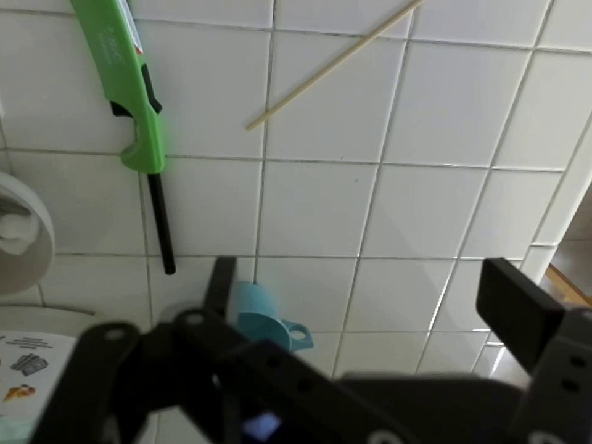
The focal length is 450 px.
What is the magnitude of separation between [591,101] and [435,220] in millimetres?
175

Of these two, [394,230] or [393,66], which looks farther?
[394,230]

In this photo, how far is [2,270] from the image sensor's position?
410mm

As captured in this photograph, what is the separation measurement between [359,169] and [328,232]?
0.247ft

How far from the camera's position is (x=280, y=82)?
0.383 meters

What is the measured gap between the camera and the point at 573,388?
8.7 centimetres

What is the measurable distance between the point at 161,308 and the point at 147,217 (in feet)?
0.387

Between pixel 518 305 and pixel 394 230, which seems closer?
pixel 518 305

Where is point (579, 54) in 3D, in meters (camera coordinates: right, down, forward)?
(0.246, -0.146, 0.405)

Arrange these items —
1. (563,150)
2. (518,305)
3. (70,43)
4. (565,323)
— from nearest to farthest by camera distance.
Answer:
(565,323)
(518,305)
(70,43)
(563,150)

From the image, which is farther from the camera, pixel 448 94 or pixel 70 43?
pixel 448 94

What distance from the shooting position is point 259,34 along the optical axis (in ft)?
1.186

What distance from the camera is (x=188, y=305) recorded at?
0.501m

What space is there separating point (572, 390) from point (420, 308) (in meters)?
0.479

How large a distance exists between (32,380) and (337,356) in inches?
13.45

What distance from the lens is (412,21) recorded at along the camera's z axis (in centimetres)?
37.1

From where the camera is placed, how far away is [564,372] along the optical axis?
91 millimetres

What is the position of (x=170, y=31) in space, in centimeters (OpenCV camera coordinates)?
(-9.9, -15.0, 35.2)

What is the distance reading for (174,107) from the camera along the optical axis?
0.383m

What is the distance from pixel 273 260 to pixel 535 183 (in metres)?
0.280

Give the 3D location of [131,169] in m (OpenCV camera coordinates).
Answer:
(-0.150, -0.048, 0.407)

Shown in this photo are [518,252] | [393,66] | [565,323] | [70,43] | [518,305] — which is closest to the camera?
[565,323]

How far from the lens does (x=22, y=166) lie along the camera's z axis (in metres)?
0.393
